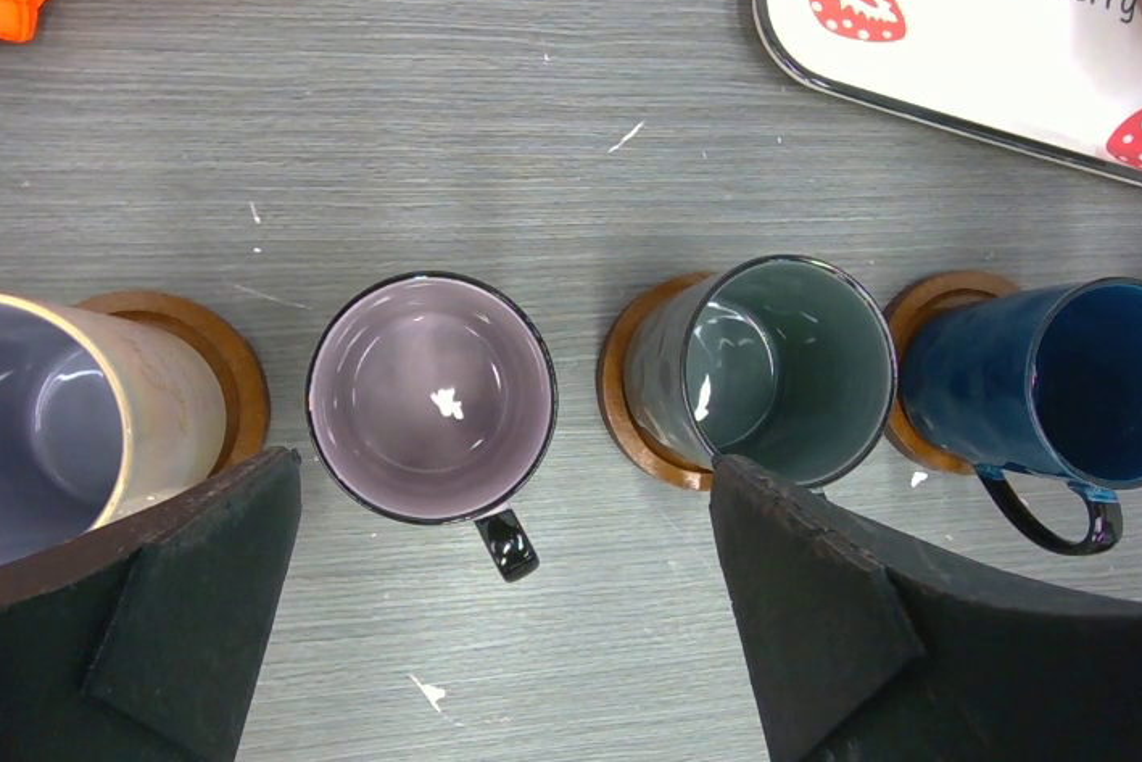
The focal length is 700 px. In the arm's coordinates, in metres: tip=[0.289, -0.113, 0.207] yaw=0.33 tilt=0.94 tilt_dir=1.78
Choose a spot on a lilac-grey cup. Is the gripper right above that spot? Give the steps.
Lilac-grey cup: pixel (432, 390)
Where the gripper would land: (447, 439)
Error right in the image: about -0.008 m
Error up in the image: about 0.024 m
Image right, in the arm's axes = (cos(yaw), sin(yaw)) = (cos(0.33), sin(0.33)) = (0.946, 0.324)
Image up, in the arm's axes = (-sin(yaw), cos(yaw)) = (-0.324, 0.946)
Move = error right * image right + error up * image up = -0.008 * (0.946, 0.324) + 0.024 * (-0.324, 0.946) = (-0.015, 0.020) m
New position = tip + move = (0.289, -0.113) + (-0.015, 0.020) = (0.274, -0.093) m
Length of the move = sqrt((-0.015)^2 + 0.020^2) = 0.025 m
Lined up (within 0.02 m)? 0.025 >= 0.02, so no
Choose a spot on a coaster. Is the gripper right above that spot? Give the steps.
Coaster: pixel (232, 350)
Where the gripper would land: (447, 439)
Error right in the image: about -0.097 m
Error up in the image: about 0.041 m
Image right, in the arm's axes = (cos(yaw), sin(yaw)) = (cos(0.33), sin(0.33)) = (0.946, 0.324)
Image up, in the arm's axes = (-sin(yaw), cos(yaw)) = (-0.324, 0.946)
Move = error right * image right + error up * image up = -0.097 * (0.946, 0.324) + 0.041 * (-0.324, 0.946) = (-0.105, 0.007) m
New position = tip + move = (0.289, -0.113) + (-0.105, 0.007) = (0.184, -0.106) m
Length of the move = sqrt((-0.105)^2 + 0.007^2) = 0.105 m
Lined up (within 0.02 m)? 0.105 >= 0.02, so no
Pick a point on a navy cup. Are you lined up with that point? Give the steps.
Navy cup: pixel (1001, 411)
Where the gripper would land: (447, 439)
Error right in the image: about 0.237 m
Error up in the image: about 0.013 m
Image right, in the arm's axes = (cos(yaw), sin(yaw)) = (cos(0.33), sin(0.33)) = (0.946, 0.324)
Image up, in the arm's axes = (-sin(yaw), cos(yaw)) = (-0.324, 0.946)
Move = error right * image right + error up * image up = 0.237 * (0.946, 0.324) + 0.013 * (-0.324, 0.946) = (0.220, 0.089) m
New position = tip + move = (0.289, -0.113) + (0.220, 0.089) = (0.509, -0.024) m
Length of the move = sqrt(0.220^2 + 0.089^2) = 0.237 m
Lined up (within 0.02 m)? 0.237 >= 0.02, so no
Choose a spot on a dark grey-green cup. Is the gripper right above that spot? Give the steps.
Dark grey-green cup: pixel (759, 363)
Where the gripper would land: (447, 439)
Error right in the image: about 0.158 m
Error up in the image: about 0.038 m
Image right, in the arm's axes = (cos(yaw), sin(yaw)) = (cos(0.33), sin(0.33)) = (0.946, 0.324)
Image up, in the arm's axes = (-sin(yaw), cos(yaw)) = (-0.324, 0.946)
Move = error right * image right + error up * image up = 0.158 * (0.946, 0.324) + 0.038 * (-0.324, 0.946) = (0.137, 0.087) m
New position = tip + move = (0.289, -0.113) + (0.137, 0.087) = (0.426, -0.026) m
Length of the move = sqrt(0.137^2 + 0.087^2) = 0.162 m
Lined up (within 0.02 m)? 0.162 >= 0.02, so no
